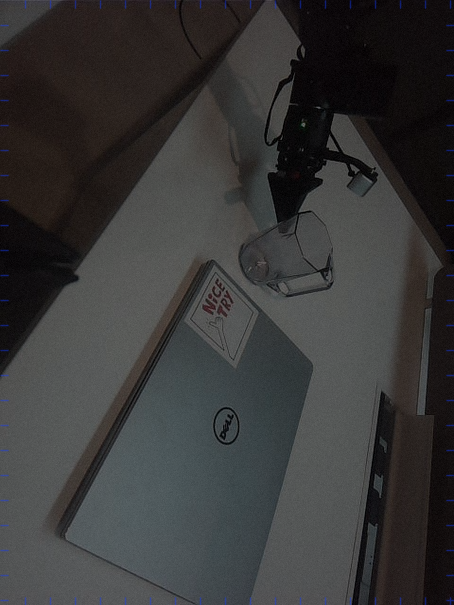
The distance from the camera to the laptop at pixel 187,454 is 434 mm.
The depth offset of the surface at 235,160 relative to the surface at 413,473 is -122 mm.
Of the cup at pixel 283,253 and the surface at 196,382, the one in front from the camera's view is the surface at 196,382.
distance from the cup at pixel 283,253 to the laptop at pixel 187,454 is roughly 266 mm
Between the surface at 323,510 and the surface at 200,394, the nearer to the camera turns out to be the surface at 200,394.
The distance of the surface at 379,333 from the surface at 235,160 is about 436 mm.
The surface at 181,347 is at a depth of 457 mm.
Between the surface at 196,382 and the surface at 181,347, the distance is 41 mm.
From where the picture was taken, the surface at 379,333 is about 831 mm away.
